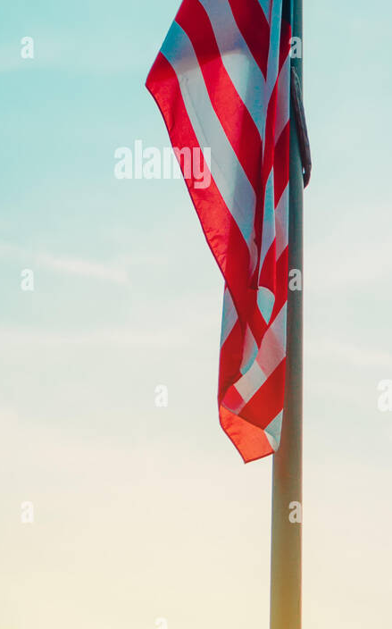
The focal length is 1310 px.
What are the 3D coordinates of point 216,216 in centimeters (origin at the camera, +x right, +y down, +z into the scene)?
(14, -68, 903)

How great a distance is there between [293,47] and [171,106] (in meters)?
1.13

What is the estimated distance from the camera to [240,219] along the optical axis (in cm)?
901

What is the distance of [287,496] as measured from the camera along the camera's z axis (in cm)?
853

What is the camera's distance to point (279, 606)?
8.32 m

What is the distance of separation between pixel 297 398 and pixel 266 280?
0.82 metres

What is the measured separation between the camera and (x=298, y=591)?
27.5ft

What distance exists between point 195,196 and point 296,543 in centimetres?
244

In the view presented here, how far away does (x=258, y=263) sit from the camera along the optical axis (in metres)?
8.95

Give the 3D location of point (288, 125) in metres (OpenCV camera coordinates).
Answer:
(0.67, -1.35, 9.32)

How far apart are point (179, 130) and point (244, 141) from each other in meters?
0.47

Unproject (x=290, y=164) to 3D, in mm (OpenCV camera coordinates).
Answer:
(690, -1087, 9471)

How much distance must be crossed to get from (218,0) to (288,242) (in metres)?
1.87

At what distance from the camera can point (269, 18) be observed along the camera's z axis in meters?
9.45

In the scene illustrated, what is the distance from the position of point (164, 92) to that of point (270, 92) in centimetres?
75

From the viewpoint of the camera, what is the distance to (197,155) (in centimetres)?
919

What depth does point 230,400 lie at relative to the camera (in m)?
8.69

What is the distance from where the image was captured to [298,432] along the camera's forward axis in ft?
28.8
